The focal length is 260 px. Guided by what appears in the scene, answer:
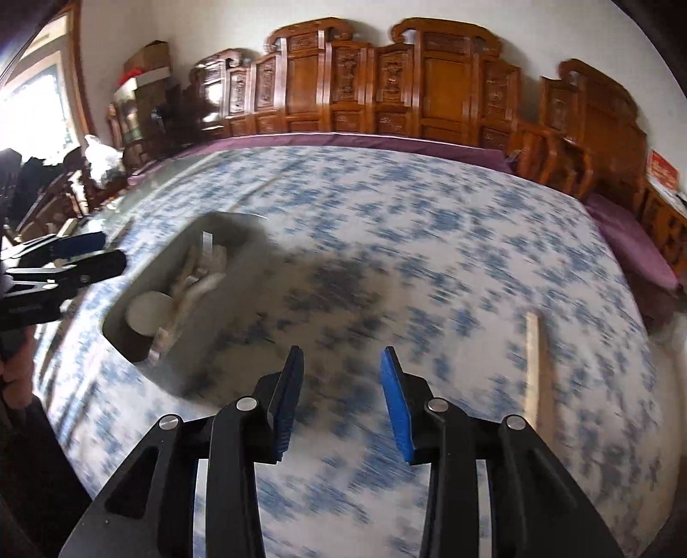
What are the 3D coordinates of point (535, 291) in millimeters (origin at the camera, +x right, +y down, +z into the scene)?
(227, 2, 251)

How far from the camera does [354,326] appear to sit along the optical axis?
241mm

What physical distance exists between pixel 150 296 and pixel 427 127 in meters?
1.211

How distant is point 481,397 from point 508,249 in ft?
0.717

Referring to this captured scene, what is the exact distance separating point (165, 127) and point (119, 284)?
1.627 metres

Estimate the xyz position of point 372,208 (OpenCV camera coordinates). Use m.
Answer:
(0.045, -0.121, 0.379)

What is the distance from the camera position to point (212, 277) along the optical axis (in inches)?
10.31

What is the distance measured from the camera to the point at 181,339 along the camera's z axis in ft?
0.601

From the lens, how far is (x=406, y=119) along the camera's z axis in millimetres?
1001

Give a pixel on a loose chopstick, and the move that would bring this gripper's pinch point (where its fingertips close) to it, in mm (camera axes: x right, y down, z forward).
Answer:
[532,370], offset (173, 37, 59)

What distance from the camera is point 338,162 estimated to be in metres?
0.522

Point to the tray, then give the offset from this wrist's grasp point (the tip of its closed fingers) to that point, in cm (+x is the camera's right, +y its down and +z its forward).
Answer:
(227, 300), offset (-10.9, -2.6, 10.4)

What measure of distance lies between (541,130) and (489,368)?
76.8 cm

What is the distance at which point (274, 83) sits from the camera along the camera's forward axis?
1.095 meters

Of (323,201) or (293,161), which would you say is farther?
(293,161)

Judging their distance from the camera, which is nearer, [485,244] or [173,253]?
[173,253]

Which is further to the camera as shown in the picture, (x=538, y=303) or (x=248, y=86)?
(x=248, y=86)

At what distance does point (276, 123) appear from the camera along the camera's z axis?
4.033ft

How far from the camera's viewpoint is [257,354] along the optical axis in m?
0.225
